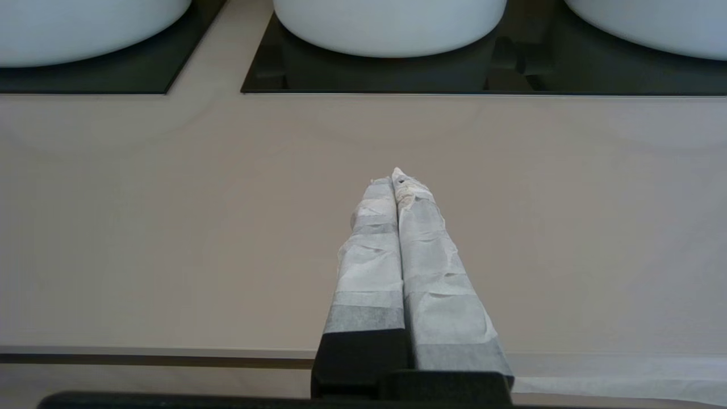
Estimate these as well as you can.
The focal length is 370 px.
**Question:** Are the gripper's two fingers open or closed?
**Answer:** closed, or nearly so

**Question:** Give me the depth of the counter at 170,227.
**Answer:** ~28.1 centimeters

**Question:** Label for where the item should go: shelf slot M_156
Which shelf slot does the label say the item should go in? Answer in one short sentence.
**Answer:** The item should go in shelf slot M_156.

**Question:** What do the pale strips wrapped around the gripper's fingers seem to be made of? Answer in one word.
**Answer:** tape

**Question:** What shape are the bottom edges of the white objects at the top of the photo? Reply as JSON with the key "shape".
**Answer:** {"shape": "curved"}

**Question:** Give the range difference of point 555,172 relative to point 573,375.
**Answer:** ~9.8 centimeters

